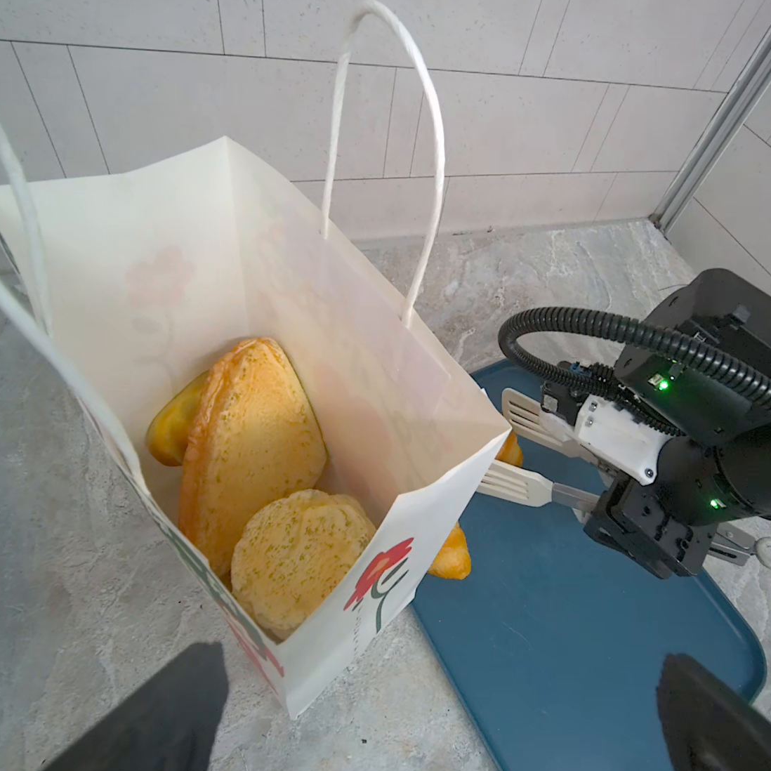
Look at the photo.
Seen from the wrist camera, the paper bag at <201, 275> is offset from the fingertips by 142 millimeters left.
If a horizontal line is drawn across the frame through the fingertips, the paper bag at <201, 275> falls above it.
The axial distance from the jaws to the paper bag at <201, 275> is 222 millimeters.
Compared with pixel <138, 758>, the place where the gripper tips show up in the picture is higher.
